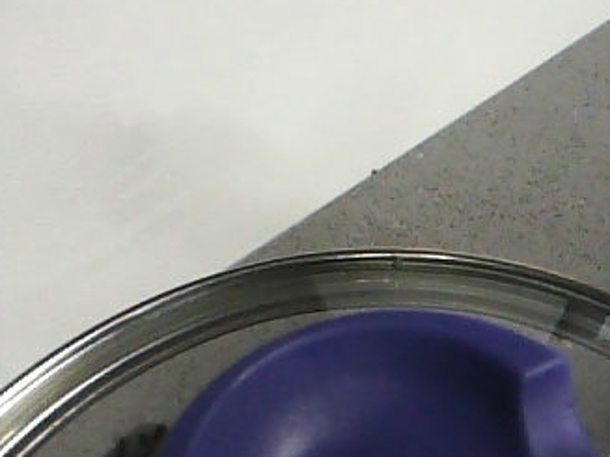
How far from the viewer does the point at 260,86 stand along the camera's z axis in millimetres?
420

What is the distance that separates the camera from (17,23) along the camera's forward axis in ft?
1.08

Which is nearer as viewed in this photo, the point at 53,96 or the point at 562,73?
the point at 53,96

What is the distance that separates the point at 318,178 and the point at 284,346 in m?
0.37

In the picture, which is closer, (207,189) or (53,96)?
(53,96)

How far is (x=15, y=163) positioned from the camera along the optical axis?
354mm

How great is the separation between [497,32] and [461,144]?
0.07 m

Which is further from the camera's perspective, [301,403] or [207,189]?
[207,189]

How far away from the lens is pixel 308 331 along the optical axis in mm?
109

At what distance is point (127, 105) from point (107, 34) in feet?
0.10

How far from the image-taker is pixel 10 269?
0.38m

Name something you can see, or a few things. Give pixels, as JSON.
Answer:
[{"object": "glass lid", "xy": [374, 275]}]

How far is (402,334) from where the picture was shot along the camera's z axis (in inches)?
4.22

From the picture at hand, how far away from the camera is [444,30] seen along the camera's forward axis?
49.5 centimetres

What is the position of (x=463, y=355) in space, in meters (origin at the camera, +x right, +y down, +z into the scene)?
(0.018, 0.015, 0.104)

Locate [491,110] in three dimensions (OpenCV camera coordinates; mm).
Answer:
(112, -71, 547)

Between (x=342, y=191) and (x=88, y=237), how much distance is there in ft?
0.50

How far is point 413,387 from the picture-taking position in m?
0.10
